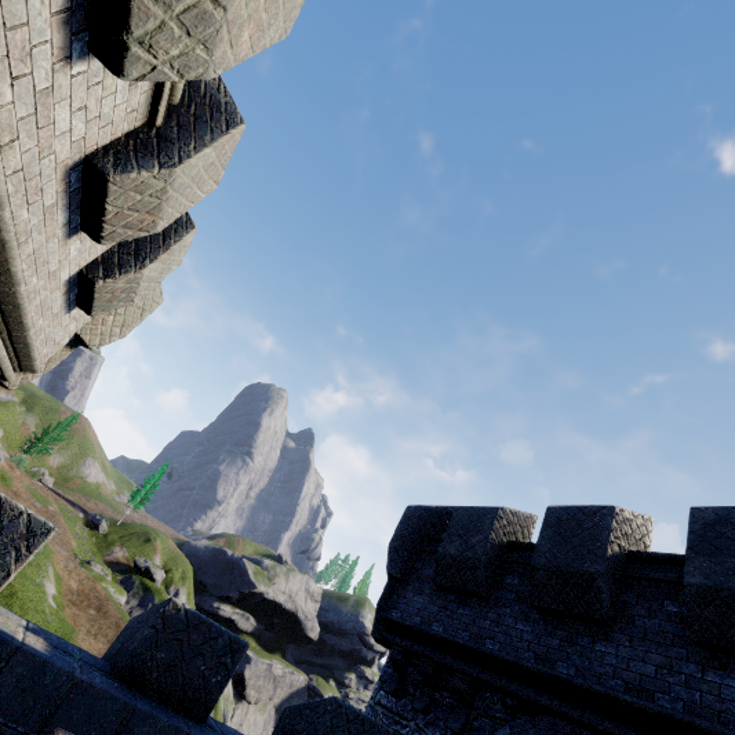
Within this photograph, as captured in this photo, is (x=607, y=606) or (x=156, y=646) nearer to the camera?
(x=156, y=646)

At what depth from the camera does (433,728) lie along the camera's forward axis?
8.16 m

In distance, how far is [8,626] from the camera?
16.6 ft

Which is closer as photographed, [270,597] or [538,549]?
[538,549]

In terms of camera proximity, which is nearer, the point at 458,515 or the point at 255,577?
the point at 458,515

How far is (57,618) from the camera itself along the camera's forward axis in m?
34.3

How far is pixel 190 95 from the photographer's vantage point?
493 cm

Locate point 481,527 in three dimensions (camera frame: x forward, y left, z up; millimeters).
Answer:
(9302, -2469, -3403)

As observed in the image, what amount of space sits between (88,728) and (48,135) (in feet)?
18.9

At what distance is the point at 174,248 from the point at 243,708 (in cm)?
7930

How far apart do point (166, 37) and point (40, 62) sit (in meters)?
0.80

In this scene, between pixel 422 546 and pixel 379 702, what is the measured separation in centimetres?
329

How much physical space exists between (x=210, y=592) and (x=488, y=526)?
235 feet

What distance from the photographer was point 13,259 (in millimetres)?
4494

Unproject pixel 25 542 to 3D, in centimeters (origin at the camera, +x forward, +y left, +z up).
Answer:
(542, 399, -206)

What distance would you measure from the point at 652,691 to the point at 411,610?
5260 millimetres

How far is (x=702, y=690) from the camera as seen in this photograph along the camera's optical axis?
17.3ft

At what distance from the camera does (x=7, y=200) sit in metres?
3.71

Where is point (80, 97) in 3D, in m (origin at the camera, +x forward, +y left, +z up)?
(3.52, 2.20, 2.09)

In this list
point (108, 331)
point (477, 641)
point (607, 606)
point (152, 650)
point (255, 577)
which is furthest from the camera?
point (255, 577)

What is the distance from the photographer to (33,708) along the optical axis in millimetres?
4653

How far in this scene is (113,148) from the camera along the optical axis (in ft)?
14.2

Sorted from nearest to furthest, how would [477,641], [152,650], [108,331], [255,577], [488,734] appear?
[152,650]
[488,734]
[477,641]
[108,331]
[255,577]
